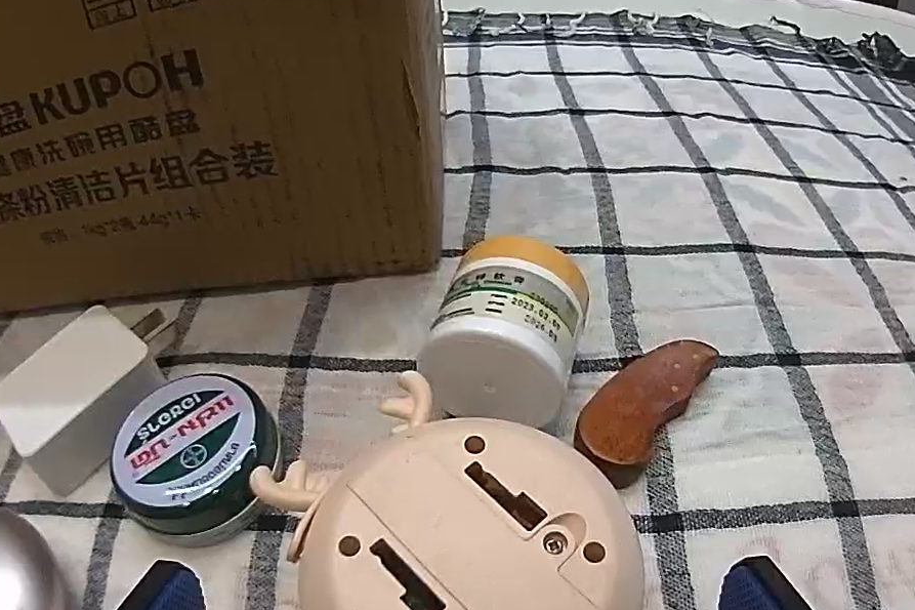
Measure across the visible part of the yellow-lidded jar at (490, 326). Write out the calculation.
True size ≈ 3.6 cm
Endpoints: (437, 312), (576, 349)
Size in pixels = √((576 - 437)² + (349 - 312)²) = 144 px
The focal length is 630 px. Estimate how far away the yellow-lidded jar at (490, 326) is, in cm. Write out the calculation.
Depth = focal length · true size / size in pixels = 630 · 3.6 / 144 = 15.8 cm
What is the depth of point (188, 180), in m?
0.18
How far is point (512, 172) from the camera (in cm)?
26.4
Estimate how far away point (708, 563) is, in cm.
14.3
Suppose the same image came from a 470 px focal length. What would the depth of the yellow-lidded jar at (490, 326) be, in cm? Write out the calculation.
Depth = focal length · true size / size in pixels = 470 · 3.6 / 144 = 11.8 cm
